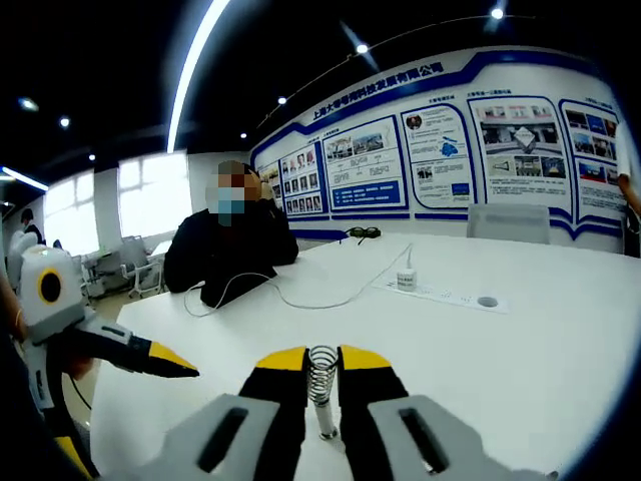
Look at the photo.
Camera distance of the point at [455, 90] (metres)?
About 1.31 metres.
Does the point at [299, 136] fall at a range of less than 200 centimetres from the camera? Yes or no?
No.
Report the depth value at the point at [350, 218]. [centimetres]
Estimated at 278 centimetres.
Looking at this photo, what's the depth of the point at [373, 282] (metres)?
About 0.47 metres from the camera.
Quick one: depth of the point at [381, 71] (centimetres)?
Its depth is about 178 centimetres.
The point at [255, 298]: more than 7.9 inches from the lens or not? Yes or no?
Yes.
